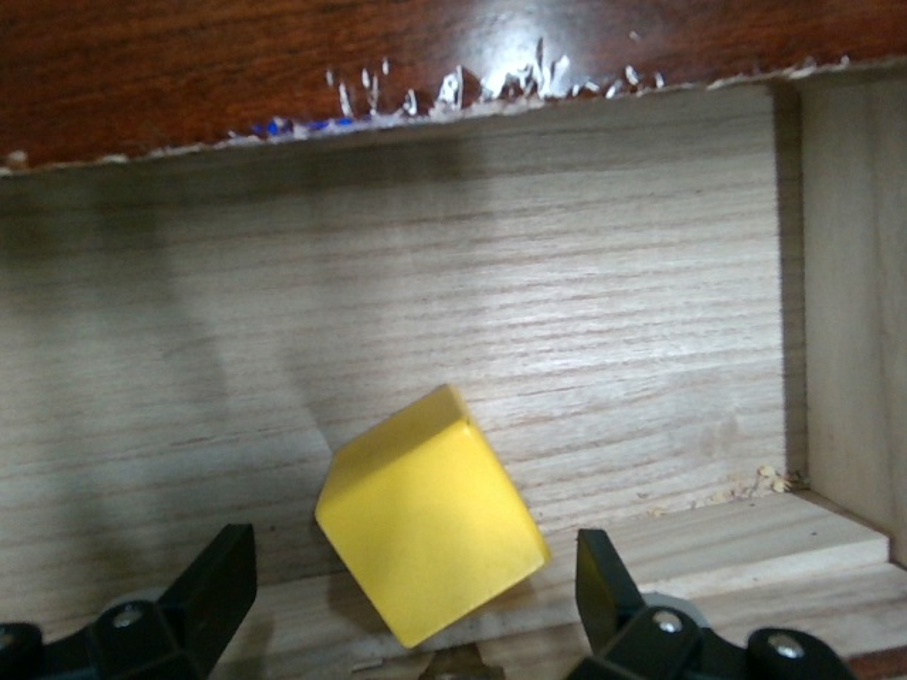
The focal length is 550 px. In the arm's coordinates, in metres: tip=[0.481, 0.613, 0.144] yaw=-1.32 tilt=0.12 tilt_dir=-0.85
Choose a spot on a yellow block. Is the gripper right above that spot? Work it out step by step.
Yellow block: at (430, 513)
Spot straight below the gripper: (420, 541)
Error right in the image ≈ 0.003 m
Error up in the image ≈ 0.015 m
Image right, in the arm's axes = (cos(yaw), sin(yaw)) = (cos(-1.32), sin(-1.32)) = (0.248, -0.969)
Image up, in the arm's axes = (-sin(yaw), cos(yaw)) = (0.969, 0.248)
Move = error right × image right + error up × image up = 0.003 × (0.248, -0.969) + 0.015 × (0.969, 0.248) = (0.015, 0.001) m
Goal = tip + move = (0.481, 0.613) + (0.015, 0.001) = (0.496, 0.614) m
Length of the move = √(0.015² + 0.001²) = 0.015 m
Lined up (within 0.02 m)? 0.015 < 0.02, so yes
